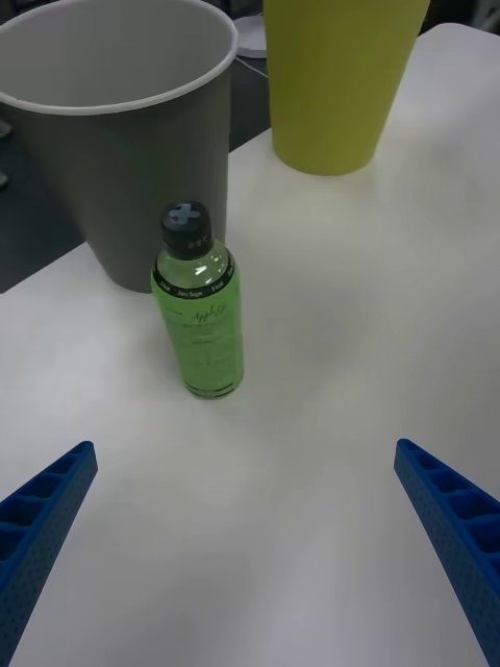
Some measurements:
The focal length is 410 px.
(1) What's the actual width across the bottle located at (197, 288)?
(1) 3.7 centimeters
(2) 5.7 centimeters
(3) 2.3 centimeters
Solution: 2
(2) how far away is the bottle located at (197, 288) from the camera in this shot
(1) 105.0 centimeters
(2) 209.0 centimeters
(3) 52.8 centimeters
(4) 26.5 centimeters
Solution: 4
